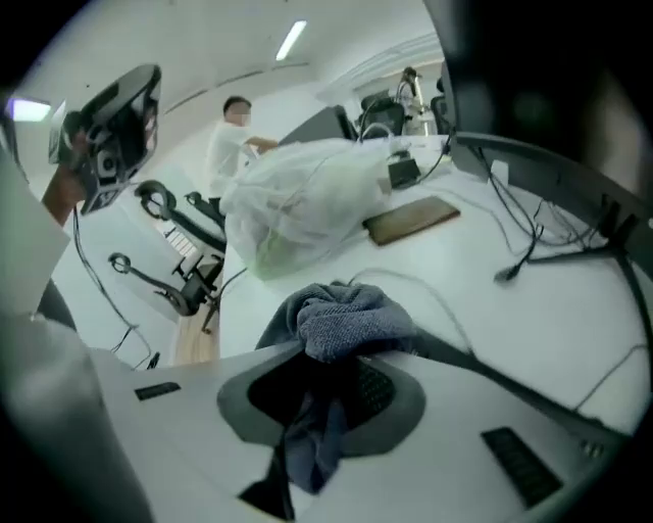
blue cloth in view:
true
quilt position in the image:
quilt not visible
